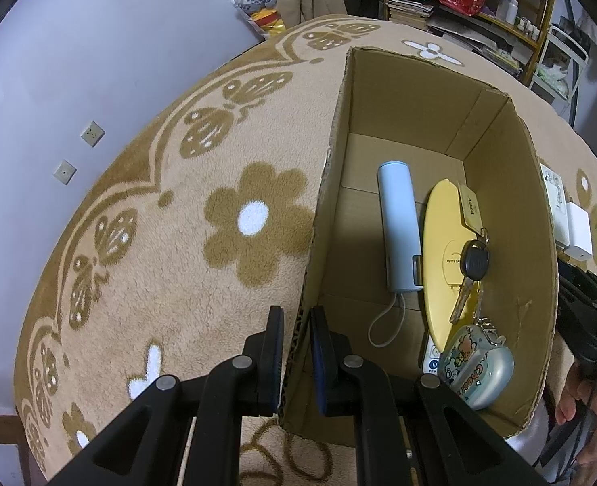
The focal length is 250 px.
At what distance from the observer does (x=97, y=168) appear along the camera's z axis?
0.81 metres

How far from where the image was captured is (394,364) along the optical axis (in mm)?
168

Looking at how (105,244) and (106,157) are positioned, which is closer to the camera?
(105,244)

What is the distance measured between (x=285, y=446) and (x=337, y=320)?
125 mm

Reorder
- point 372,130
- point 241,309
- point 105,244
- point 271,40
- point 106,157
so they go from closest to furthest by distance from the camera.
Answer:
1. point 241,309
2. point 372,130
3. point 105,244
4. point 271,40
5. point 106,157

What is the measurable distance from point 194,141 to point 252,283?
21.3cm

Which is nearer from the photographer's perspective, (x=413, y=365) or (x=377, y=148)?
(x=413, y=365)

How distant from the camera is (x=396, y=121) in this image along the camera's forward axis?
207 millimetres

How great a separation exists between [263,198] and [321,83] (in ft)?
0.64

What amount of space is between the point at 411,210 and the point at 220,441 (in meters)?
0.19

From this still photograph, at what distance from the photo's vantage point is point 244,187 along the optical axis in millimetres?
245

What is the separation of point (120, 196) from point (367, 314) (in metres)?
0.35

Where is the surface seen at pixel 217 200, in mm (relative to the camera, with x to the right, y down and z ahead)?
(-84, -44, 246)

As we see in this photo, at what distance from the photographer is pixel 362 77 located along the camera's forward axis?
16.8 centimetres

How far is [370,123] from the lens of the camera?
0.723 ft

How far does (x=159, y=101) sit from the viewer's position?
0.86 metres

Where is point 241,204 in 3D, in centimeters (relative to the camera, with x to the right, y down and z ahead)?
(-5.5, -3.8, 23.9)

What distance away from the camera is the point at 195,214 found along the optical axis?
24.5cm

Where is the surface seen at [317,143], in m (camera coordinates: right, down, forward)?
(0.021, -0.105, 0.250)

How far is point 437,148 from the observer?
0.22 m

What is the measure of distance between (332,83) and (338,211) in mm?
200

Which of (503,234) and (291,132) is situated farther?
(291,132)

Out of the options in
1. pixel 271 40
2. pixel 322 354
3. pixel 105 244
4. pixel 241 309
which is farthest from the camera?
pixel 271 40
